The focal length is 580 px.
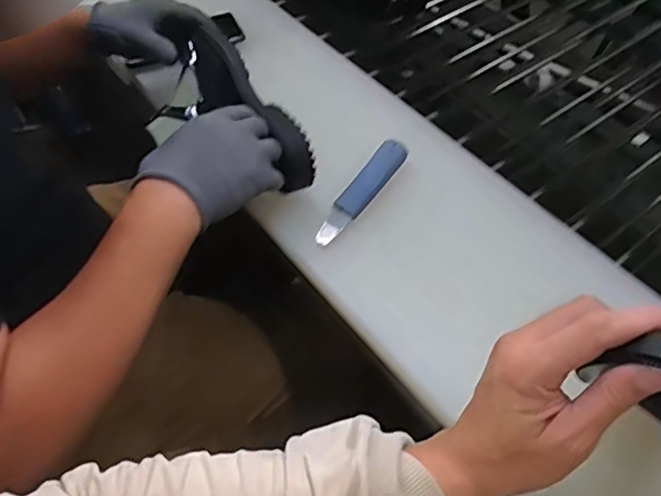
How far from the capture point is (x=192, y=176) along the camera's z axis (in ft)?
1.611

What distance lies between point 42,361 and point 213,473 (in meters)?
0.151

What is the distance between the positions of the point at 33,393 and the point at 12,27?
1.318ft

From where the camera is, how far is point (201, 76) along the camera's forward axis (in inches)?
24.78

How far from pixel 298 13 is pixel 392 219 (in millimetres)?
493

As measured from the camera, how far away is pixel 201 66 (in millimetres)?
631

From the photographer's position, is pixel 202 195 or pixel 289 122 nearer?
pixel 202 195

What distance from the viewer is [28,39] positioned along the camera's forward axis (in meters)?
0.661

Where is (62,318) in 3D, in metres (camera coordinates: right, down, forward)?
(-0.192, 0.051, 0.431)

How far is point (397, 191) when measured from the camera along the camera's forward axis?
626 mm

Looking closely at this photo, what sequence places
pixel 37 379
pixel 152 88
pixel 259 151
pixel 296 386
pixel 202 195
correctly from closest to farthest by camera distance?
pixel 37 379, pixel 202 195, pixel 259 151, pixel 296 386, pixel 152 88

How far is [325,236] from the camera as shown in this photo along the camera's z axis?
58.2cm

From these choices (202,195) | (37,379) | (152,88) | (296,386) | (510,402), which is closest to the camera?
(510,402)

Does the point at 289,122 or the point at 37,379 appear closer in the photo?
the point at 37,379

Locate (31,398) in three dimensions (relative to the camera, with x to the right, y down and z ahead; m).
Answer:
(-0.206, 0.104, 0.416)

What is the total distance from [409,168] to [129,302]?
335mm

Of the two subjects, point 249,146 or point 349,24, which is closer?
point 249,146

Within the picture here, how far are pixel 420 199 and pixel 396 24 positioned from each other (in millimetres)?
463

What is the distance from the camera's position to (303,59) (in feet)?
2.459

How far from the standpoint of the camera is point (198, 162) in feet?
1.627

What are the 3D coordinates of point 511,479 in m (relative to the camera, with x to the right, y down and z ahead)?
(0.104, 0.133, 0.325)

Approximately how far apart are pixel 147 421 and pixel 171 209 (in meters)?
0.287

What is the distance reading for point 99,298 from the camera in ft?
1.436
